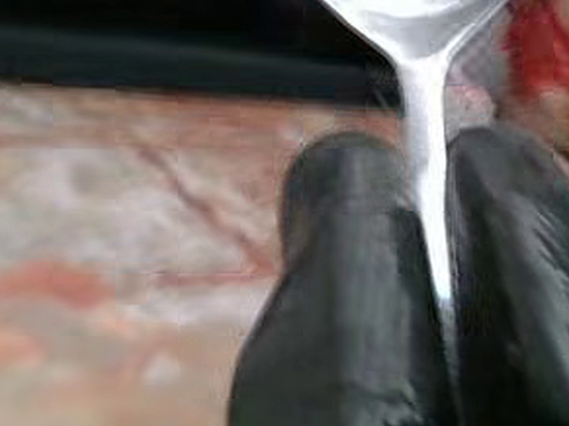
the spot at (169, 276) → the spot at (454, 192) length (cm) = 35.3
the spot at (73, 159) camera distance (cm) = 57.1
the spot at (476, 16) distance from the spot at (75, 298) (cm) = 32.6
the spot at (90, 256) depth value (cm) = 44.1
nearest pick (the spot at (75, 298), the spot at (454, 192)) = spot at (454, 192)
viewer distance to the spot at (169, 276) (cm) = 43.2
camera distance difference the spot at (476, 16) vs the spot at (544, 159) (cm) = 2.6
